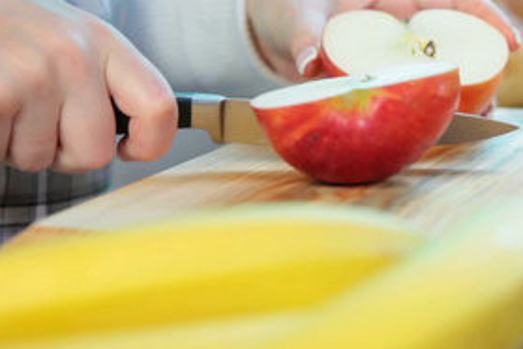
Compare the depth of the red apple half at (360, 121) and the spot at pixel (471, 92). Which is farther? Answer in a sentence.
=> Comparing how far the red apple half at (360, 121) and the spot at pixel (471, 92) are from the camera, the farther is the spot at pixel (471, 92).
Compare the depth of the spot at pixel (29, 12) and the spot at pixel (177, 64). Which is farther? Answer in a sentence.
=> Comparing how far the spot at pixel (29, 12) and the spot at pixel (177, 64) are from the camera, the farther is the spot at pixel (177, 64).
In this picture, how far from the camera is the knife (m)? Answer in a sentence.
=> The knife is at a depth of 0.72 metres.
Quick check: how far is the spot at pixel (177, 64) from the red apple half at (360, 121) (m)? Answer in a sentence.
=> The estimated distance from the red apple half at (360, 121) to the spot at pixel (177, 64) is 0.26 metres.
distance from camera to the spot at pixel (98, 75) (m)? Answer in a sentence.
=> The spot at pixel (98, 75) has a depth from the camera of 0.64 metres.
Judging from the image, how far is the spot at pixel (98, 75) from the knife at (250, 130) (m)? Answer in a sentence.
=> The distance from the spot at pixel (98, 75) to the knife at (250, 130) is 0.09 metres.
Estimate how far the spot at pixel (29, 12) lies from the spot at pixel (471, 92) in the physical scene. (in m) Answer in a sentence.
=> The distance separating the spot at pixel (471, 92) and the spot at pixel (29, 12) is roughly 0.22 metres.
